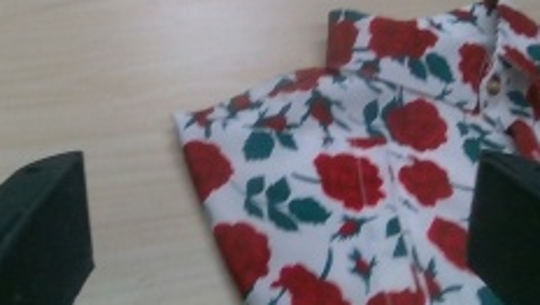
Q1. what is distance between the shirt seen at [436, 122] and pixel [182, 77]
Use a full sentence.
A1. The straight-line distance between the shirt seen at [436, 122] and pixel [182, 77] is 0.146 m.

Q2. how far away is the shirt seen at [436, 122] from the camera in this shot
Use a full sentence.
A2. The depth of the shirt seen at [436, 122] is 0.293 m.

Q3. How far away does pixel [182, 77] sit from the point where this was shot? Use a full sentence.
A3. Relative to the camera, pixel [182, 77] sits at a depth of 0.286 m.

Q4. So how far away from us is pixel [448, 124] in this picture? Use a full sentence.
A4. Along the camera's viewing axis, pixel [448, 124] is 0.293 m out.

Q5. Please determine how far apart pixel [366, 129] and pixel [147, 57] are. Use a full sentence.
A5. The actual distance between pixel [366, 129] and pixel [147, 57] is close to 0.132 m.

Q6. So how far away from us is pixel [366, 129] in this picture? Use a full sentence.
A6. From the lens, pixel [366, 129] is about 0.288 m away.

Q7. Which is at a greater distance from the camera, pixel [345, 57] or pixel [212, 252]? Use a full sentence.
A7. Between pixel [345, 57] and pixel [212, 252], the one lying at greater depth is pixel [345, 57].

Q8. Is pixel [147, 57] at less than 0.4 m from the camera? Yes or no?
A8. Yes

